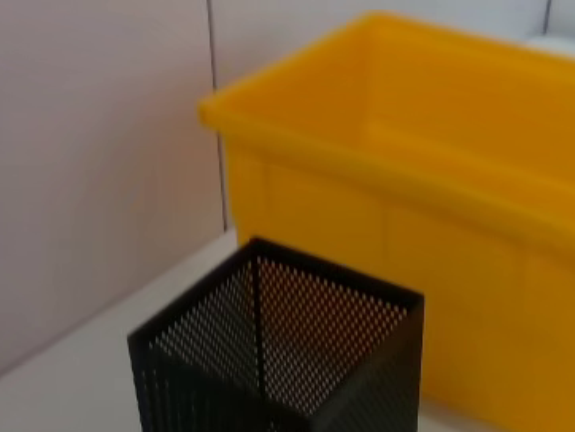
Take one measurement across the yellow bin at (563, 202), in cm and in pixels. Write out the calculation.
True size ≈ 17.0 cm
Edge pixels: (429, 394), (512, 46)
Size in the image = √((512 − 429)² + (394 − 46)²) = 358 px
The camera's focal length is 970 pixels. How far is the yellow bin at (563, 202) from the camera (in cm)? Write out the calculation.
Distance from the camera = focal length × true size / size in the image = 970 × 17.0 / 358 = 46.1 cm
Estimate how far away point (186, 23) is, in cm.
47.1
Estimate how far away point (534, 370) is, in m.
0.385
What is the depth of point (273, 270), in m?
0.349
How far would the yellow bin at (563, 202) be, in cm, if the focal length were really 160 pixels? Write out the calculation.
Distance from the camera = focal length × true size / size in the image = 160 × 17.0 / 358 = 7.6 cm
